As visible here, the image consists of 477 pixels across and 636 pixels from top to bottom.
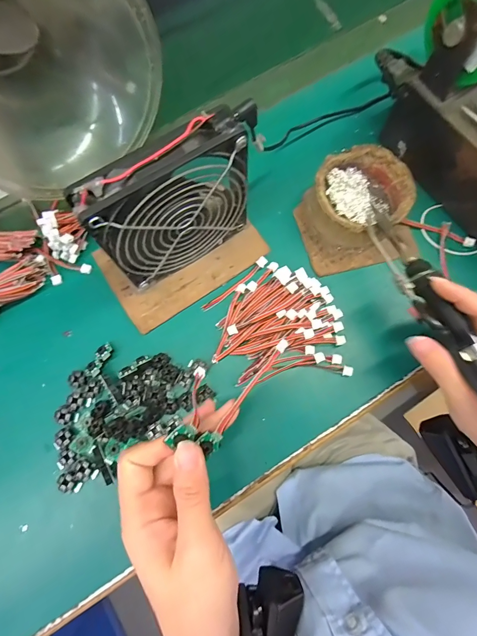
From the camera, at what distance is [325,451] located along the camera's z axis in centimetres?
43.2

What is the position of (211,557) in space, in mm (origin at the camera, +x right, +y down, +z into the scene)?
(-14, 125, 172)

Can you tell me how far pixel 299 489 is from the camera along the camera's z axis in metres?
0.387

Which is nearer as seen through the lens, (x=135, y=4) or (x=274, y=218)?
(x=135, y=4)

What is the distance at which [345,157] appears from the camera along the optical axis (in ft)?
1.004

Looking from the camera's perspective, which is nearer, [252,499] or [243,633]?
[243,633]

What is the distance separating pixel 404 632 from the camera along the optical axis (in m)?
0.196

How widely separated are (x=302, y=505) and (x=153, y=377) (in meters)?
0.232

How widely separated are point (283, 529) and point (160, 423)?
0.645ft

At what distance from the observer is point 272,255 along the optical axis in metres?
0.316

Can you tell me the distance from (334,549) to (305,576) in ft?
0.137

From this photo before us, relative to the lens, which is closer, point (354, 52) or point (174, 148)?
point (174, 148)

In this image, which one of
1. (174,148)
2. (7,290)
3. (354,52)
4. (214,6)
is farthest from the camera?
(214,6)

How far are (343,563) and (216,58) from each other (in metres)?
0.586

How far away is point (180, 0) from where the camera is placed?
1.449ft

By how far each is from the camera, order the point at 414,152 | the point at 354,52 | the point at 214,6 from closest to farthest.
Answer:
the point at 414,152, the point at 354,52, the point at 214,6

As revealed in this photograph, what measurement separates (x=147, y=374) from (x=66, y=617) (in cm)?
18.8

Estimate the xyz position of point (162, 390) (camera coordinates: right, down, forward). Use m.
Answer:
(-0.065, 0.062, 0.282)

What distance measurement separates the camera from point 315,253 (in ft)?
1.037

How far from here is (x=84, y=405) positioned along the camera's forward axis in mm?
282

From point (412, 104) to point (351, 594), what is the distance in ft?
1.300

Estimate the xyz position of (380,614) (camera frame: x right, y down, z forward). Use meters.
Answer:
(0.090, 0.188, 0.211)

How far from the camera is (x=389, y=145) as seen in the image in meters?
0.337
